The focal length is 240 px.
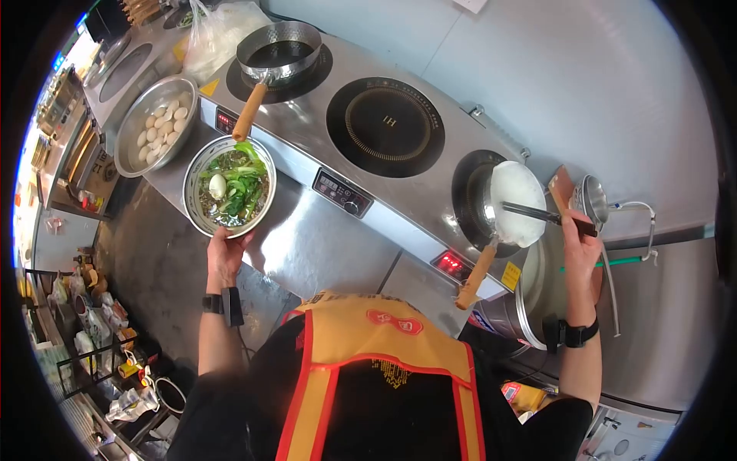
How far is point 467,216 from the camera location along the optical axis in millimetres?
537

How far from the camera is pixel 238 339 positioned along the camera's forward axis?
333 mm

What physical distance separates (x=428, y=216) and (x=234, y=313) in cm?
43.0

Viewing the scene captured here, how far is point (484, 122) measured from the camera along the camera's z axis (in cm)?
71.8

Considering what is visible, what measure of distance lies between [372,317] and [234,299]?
24.5 centimetres

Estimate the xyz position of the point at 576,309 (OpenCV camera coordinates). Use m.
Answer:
(0.301, 0.116, 0.240)

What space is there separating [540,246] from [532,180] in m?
0.866

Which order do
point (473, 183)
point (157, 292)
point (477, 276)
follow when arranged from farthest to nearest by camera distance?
point (157, 292) → point (473, 183) → point (477, 276)

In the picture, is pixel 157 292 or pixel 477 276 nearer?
pixel 477 276

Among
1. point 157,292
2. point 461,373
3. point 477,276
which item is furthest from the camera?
point 157,292

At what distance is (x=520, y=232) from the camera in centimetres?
44.3

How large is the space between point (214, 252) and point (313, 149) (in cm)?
29.5

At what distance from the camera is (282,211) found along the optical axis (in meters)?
0.559

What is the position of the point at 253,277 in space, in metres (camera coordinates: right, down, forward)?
(-0.692, 0.260, 1.209)

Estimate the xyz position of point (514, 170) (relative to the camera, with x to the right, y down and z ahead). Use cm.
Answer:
(32.9, -14.4, 46.9)

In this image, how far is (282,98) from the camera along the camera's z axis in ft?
1.571

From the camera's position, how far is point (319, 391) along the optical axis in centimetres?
18.4

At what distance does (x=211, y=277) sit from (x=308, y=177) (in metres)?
0.301

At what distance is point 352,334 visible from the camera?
0.254 m

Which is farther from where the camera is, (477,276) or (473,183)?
(473,183)

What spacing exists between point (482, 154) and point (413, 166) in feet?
0.674

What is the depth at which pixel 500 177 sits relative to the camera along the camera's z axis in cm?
45.2
